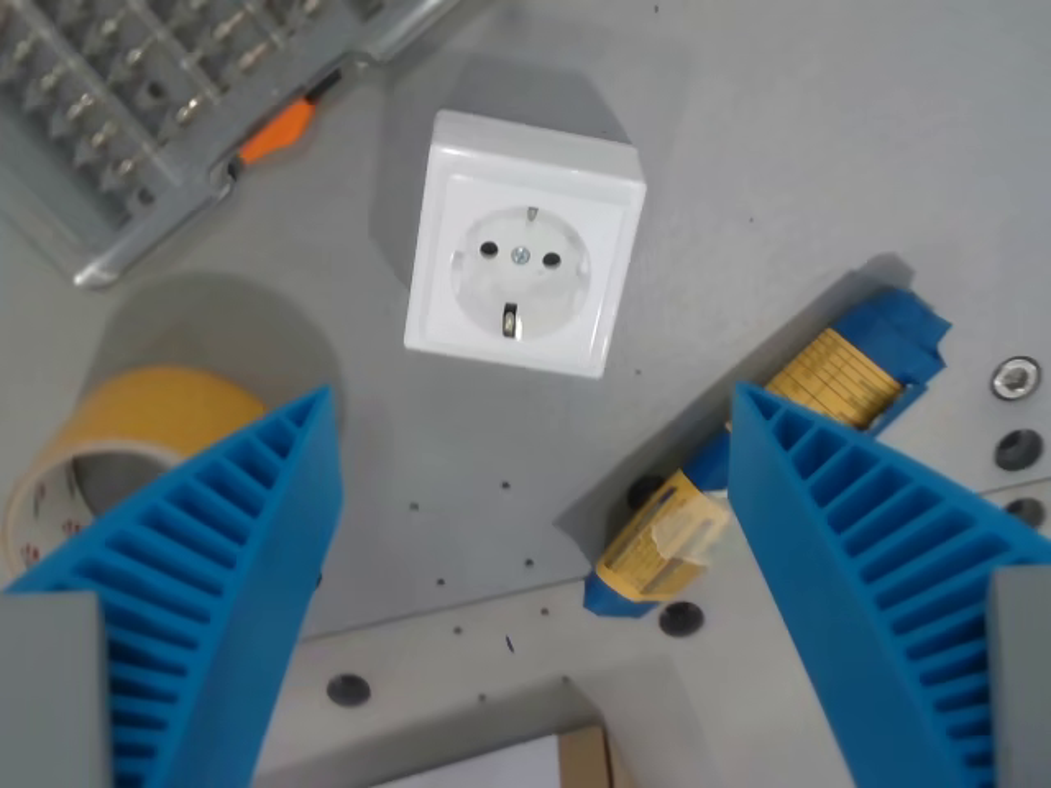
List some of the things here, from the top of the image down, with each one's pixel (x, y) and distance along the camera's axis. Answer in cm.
1. screwdriver bit case: [122, 122], 29.3 cm
2. white power socket: [526, 238], 29.3 cm
3. blue and yellow tube: [871, 365], 32.2 cm
4. yellow tape roll: [163, 417], 31.4 cm

